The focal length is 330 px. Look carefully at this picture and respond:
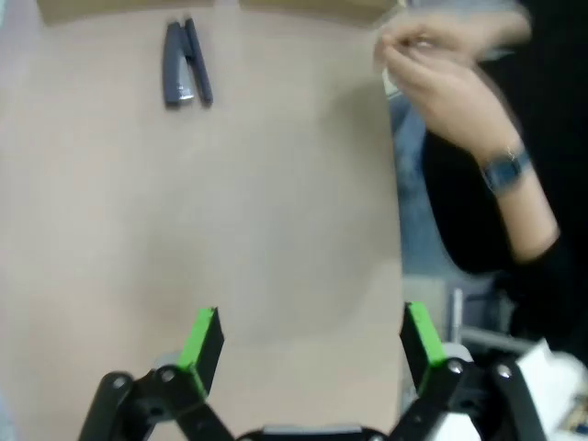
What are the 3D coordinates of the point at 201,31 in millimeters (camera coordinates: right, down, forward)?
(-125, -262, 381)

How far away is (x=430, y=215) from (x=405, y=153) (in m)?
0.110

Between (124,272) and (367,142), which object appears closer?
(124,272)

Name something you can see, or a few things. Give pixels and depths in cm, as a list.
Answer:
- stapler (186, 75): 35.6 cm
- bare worktop (276, 211): 41.9 cm

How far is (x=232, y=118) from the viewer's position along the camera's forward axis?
1.308 ft

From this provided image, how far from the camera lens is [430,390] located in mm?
85

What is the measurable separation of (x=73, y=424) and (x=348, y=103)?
1.945ft

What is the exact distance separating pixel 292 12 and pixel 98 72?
0.290 metres

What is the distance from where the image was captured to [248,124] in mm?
406

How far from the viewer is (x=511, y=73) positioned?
1.118 feet

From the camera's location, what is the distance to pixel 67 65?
31.2 centimetres

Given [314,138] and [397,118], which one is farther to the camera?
[397,118]

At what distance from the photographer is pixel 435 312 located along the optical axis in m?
1.534

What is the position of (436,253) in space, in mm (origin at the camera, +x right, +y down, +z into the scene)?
(246, 47, 539)

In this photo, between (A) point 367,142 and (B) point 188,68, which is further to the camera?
(A) point 367,142

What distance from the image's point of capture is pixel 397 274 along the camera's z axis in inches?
19.59

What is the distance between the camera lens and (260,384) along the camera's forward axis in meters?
0.405

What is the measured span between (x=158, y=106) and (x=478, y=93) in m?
0.355
